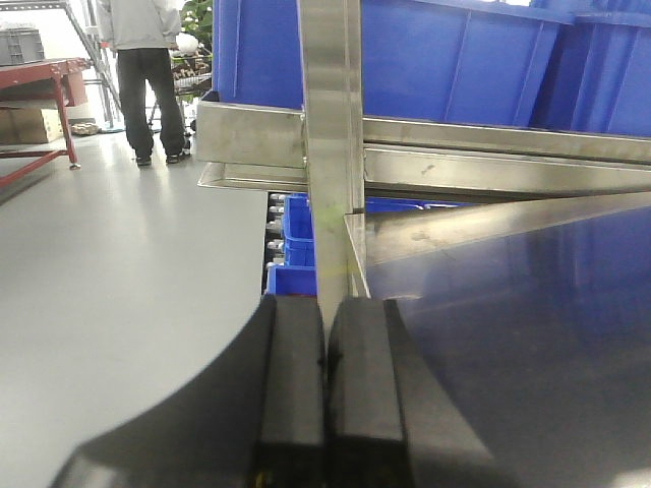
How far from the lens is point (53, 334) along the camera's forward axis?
159.6 centimetres

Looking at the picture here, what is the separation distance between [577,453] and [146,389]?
129.1 centimetres

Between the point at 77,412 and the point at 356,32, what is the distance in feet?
3.954

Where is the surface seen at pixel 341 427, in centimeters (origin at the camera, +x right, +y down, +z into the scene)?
(0.4, 3.0, 7.6)

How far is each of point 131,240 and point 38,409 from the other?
3.421 ft

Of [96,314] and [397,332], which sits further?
[96,314]

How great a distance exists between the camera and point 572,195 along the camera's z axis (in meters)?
0.608

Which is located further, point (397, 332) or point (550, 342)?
point (550, 342)

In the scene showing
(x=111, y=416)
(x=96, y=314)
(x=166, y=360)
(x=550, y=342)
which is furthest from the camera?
(x=96, y=314)

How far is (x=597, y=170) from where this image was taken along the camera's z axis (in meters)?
0.592

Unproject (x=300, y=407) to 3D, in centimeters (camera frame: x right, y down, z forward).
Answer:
(-0.2, 2.9, 7.9)

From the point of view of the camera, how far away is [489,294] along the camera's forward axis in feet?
1.232

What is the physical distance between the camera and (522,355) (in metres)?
0.304

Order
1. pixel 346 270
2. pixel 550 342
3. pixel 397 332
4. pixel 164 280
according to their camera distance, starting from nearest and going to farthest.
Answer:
pixel 397 332
pixel 550 342
pixel 346 270
pixel 164 280

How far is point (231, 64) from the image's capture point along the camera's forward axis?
63.3 cm

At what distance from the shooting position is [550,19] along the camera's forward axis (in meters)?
0.638

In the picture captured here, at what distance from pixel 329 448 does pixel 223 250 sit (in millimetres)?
2087

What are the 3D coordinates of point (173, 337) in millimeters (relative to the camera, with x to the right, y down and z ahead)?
(-435, 349, 1563)

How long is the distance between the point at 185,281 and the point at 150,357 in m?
0.453

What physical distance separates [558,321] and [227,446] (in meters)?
0.330

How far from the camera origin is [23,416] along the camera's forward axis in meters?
1.268

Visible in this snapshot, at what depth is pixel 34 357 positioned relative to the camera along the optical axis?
4.886 ft

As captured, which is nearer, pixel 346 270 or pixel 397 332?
pixel 397 332
